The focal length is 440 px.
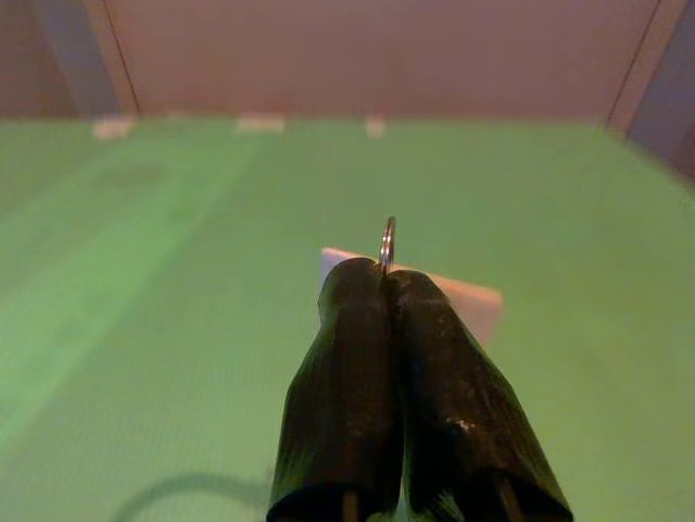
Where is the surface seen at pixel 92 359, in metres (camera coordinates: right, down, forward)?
(-0.110, 0.044, 0.188)

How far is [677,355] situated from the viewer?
0.650 ft

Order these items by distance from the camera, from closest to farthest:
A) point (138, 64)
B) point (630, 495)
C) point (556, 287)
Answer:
point (630, 495), point (556, 287), point (138, 64)

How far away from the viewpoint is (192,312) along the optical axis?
0.691 ft

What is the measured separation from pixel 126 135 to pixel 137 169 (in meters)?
0.072

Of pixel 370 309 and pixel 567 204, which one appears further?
pixel 567 204

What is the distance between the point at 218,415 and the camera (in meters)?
0.169

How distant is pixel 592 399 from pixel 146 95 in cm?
93.2

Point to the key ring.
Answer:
(388, 245)

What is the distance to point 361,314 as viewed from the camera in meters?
0.071

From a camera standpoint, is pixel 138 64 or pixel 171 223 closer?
pixel 171 223

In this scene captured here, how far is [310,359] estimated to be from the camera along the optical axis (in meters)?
0.067

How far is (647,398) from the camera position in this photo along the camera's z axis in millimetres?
179

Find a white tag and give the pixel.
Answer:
(478,300)

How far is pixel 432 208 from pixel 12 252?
252 millimetres

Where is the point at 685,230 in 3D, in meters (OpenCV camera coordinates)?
(0.218, -0.017, 0.280)

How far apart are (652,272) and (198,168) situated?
30.8 cm

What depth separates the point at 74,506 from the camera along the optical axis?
0.468 ft

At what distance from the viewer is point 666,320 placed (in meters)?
0.215
